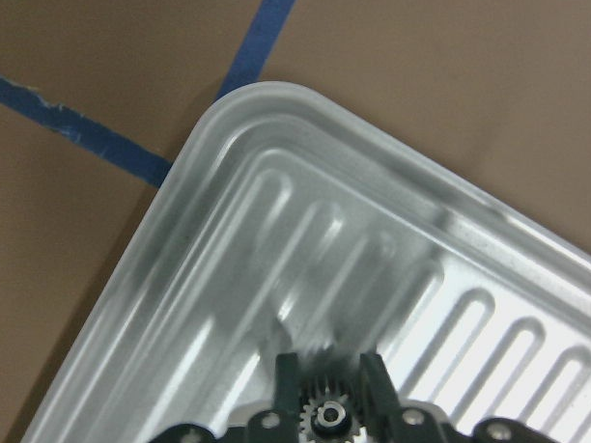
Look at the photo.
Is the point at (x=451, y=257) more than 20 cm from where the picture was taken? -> Nope.
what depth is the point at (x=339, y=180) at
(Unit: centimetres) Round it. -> About 15 cm.
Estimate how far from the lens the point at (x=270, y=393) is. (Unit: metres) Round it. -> About 0.16 m.
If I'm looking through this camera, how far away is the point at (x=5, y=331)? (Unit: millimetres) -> About 160 mm.
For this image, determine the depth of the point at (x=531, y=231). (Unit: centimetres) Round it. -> About 15 cm.
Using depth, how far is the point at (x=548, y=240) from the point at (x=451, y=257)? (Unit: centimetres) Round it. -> About 3 cm.
